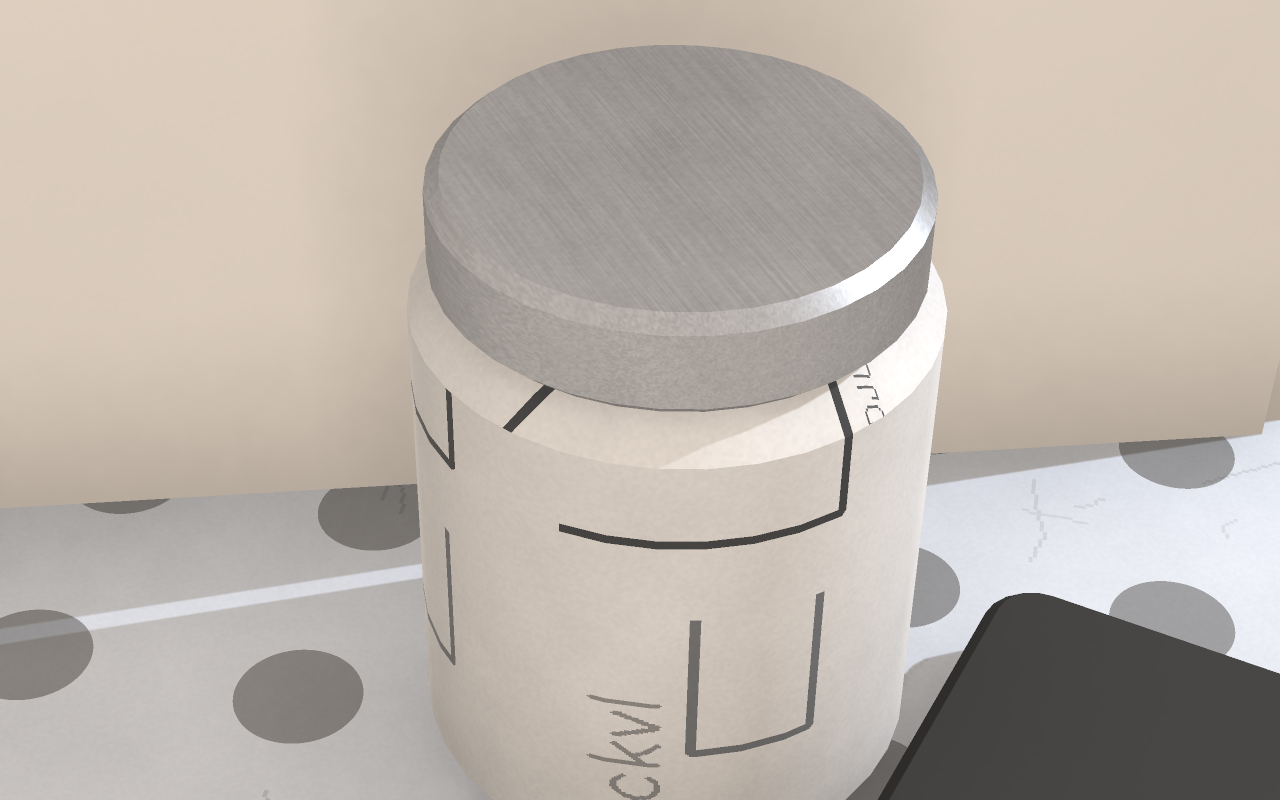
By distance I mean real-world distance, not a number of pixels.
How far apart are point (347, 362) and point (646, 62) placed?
8.8 centimetres

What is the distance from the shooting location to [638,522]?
290 mm

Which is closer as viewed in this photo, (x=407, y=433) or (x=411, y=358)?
(x=411, y=358)

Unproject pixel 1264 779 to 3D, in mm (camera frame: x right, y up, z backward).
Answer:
(88, -54, -333)

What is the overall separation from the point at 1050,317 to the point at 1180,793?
0.092 meters

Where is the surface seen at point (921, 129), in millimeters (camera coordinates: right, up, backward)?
(44, 42, -365)

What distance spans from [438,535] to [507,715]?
0.027 meters

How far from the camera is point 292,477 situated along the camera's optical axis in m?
0.395

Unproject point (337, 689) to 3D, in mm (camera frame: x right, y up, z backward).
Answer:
(-46, -44, -361)

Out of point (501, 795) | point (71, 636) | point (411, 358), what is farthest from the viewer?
point (71, 636)

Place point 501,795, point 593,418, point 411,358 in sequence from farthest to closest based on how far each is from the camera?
1. point 501,795
2. point 411,358
3. point 593,418

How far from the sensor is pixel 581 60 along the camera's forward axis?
0.320 meters

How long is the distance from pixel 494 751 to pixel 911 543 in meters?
0.065

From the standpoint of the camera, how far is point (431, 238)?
0.964 ft

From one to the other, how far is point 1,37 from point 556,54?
0.080 m

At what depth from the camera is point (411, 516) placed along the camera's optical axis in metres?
0.392

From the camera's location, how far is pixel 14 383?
37.6 cm

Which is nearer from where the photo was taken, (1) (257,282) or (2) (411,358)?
(2) (411,358)

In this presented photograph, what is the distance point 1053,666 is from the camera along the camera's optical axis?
350mm

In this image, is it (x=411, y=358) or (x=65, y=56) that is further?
(x=65, y=56)

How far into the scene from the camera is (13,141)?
0.349m

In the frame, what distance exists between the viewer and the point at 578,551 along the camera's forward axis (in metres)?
0.295
